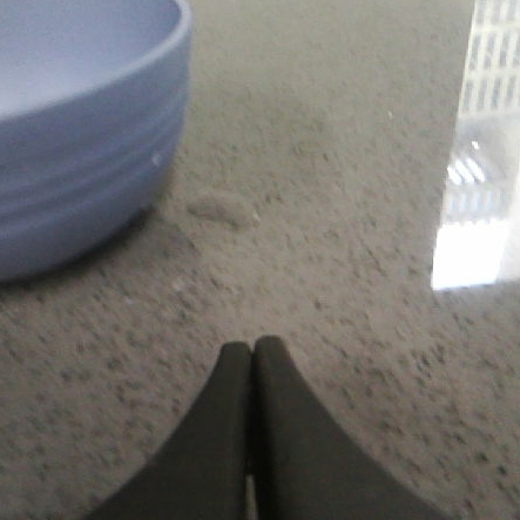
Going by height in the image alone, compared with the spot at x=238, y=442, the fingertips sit higher.
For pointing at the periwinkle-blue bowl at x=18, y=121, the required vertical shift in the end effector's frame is up.
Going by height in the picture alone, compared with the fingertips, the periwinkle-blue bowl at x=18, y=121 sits higher.
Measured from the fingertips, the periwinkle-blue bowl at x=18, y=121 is 8.2 cm away.
